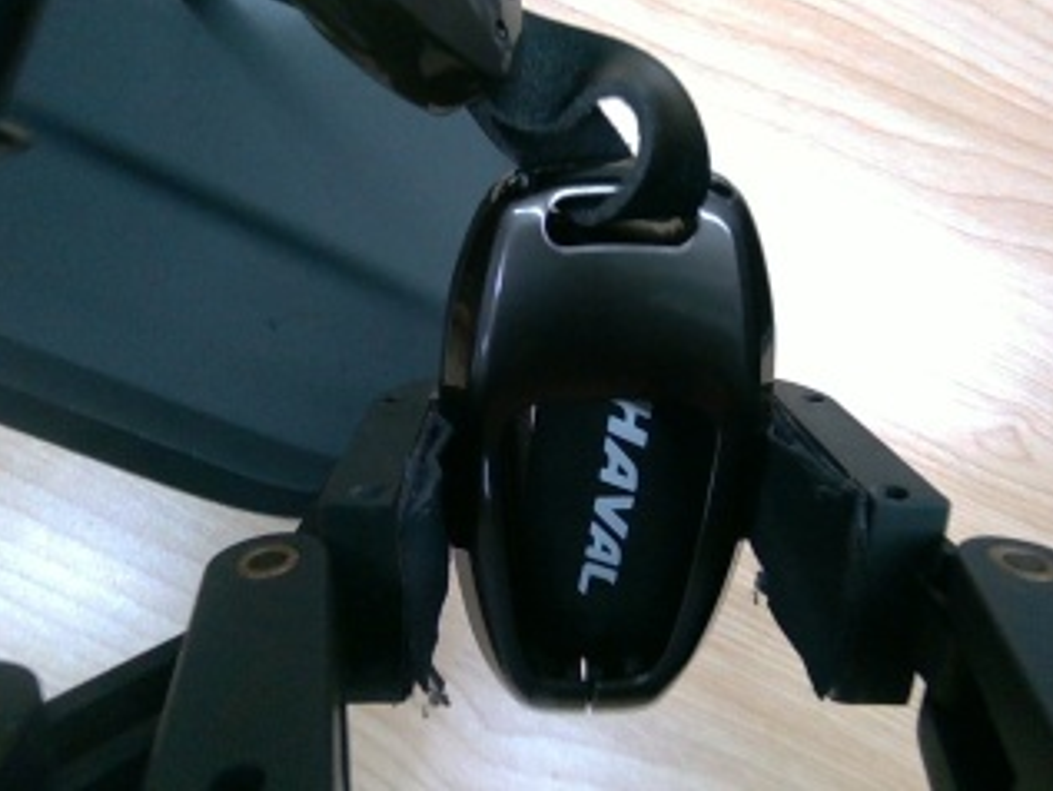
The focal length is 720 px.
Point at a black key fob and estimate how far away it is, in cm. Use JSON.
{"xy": [609, 320], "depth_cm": 9.0}
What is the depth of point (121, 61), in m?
0.222
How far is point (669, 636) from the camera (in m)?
0.102
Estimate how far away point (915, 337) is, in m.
0.236
